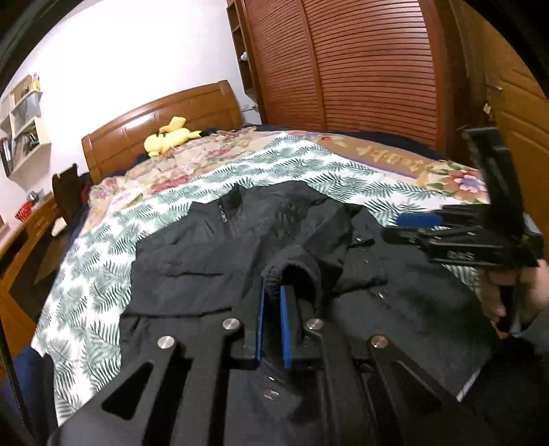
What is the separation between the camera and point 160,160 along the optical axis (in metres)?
1.29

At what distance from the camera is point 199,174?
92.0 cm

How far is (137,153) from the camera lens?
138.8 cm

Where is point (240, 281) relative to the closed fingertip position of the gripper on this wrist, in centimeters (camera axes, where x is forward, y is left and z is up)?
(20.4, 5.3, -5.2)

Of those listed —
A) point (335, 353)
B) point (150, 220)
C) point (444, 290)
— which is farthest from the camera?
point (150, 220)

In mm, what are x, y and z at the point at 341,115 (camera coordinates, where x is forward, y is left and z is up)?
(940, -354, 589)

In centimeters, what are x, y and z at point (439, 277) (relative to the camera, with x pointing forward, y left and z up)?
(23.2, -24.3, -7.1)

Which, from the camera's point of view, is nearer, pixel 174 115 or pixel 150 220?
pixel 150 220

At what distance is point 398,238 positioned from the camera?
0.18 meters

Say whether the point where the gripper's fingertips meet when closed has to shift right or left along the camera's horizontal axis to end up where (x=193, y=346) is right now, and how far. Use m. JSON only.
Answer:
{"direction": "left", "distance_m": 0.032}

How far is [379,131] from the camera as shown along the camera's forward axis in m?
0.80

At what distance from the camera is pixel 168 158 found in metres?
1.29

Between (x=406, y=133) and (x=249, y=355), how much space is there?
3.093ft

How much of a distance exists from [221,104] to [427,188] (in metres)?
1.80

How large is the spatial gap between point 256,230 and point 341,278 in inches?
8.79

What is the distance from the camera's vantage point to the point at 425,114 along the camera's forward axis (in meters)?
0.56

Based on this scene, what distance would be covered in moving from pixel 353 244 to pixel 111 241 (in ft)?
2.32

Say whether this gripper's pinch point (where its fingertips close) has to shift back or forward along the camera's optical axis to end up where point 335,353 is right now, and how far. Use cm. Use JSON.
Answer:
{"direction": "back", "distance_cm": 6.4}

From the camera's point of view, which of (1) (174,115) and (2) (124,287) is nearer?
(2) (124,287)

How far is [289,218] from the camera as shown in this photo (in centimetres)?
40.4

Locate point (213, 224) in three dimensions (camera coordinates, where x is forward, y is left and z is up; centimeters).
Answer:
(50.6, 14.8, 1.1)

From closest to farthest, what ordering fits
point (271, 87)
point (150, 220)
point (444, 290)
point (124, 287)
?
point (444, 290) → point (124, 287) → point (150, 220) → point (271, 87)

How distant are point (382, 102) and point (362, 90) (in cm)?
11.8

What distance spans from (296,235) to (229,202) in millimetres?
225

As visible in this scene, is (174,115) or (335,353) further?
(174,115)

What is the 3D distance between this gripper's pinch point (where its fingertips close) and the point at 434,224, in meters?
0.20

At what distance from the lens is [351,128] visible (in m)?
0.93
